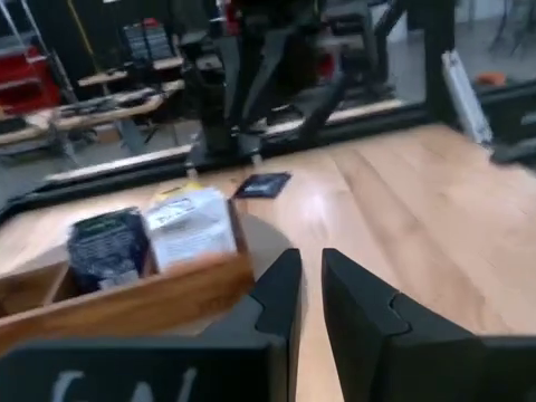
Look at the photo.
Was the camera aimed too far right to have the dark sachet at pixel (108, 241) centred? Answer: Yes.
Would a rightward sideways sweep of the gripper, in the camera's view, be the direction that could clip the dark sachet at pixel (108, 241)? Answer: No.
